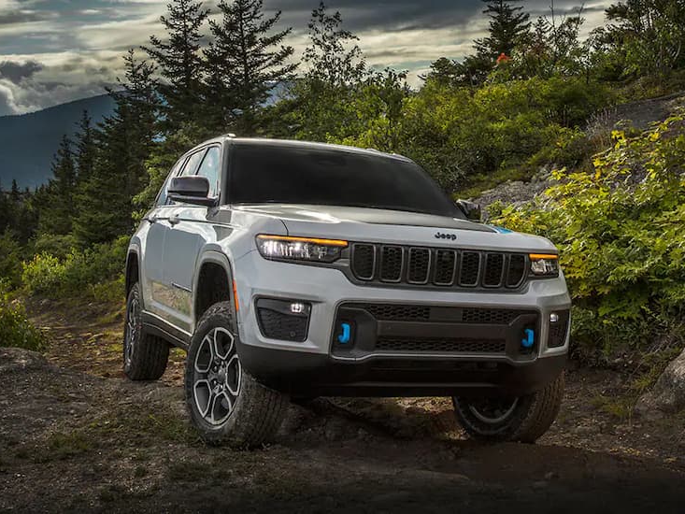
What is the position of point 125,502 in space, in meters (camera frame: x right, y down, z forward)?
(-0.98, 1.11, 3.53)

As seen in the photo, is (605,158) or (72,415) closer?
(72,415)

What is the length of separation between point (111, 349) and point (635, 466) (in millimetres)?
8165

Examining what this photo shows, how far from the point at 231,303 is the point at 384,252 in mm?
911

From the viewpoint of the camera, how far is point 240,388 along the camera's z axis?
14.0 ft

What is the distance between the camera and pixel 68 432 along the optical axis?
5174 mm

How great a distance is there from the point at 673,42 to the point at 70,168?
69837 mm

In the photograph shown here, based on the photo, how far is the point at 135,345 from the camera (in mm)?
7122

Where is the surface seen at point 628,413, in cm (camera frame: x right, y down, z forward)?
(207, 113, 567)

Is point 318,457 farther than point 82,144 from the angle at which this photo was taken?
No

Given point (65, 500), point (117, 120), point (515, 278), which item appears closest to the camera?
point (65, 500)

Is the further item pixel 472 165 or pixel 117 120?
pixel 117 120

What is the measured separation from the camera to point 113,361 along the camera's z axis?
9534 mm

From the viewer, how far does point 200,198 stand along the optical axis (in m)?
5.19

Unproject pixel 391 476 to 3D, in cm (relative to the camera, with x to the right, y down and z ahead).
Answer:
(25, 113, 403)

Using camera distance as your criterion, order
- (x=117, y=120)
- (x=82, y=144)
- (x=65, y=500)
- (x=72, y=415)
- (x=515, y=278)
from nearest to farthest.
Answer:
(x=65, y=500) < (x=515, y=278) < (x=72, y=415) < (x=117, y=120) < (x=82, y=144)

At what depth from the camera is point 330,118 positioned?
56.7 ft

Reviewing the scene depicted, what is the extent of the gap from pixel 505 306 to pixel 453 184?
9.27m

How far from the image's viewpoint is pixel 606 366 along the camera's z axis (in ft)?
21.7

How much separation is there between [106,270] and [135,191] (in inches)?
677

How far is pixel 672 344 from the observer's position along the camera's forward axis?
6.26 m

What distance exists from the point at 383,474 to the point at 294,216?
148 centimetres

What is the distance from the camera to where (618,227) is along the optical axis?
714 cm
